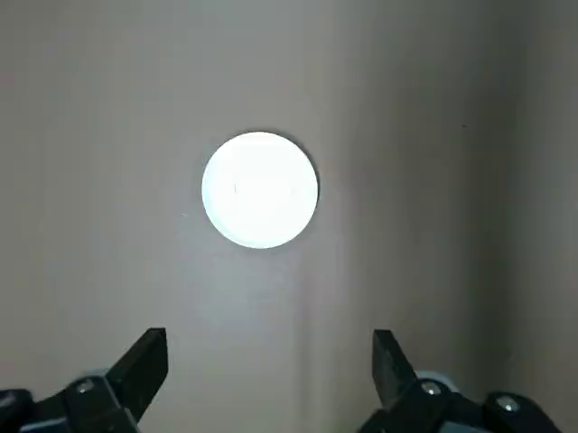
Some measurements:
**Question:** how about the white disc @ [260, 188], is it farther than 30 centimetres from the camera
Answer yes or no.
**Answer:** yes

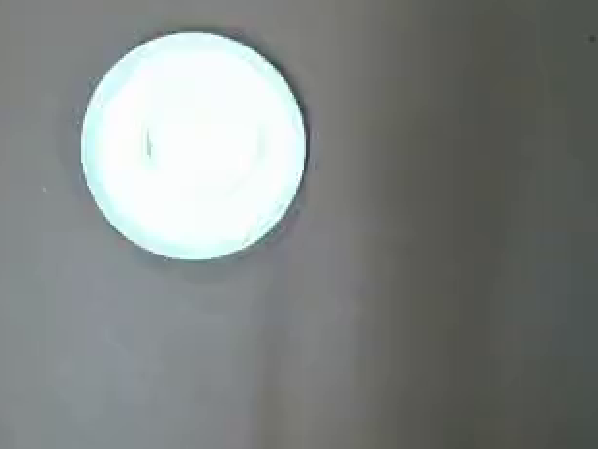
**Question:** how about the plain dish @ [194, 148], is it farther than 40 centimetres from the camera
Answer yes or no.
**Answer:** yes

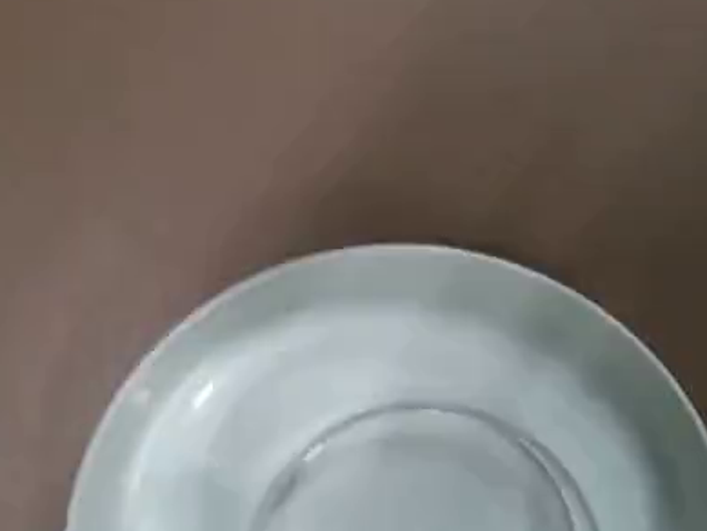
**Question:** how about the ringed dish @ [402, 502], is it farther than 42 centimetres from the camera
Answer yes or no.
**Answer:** no

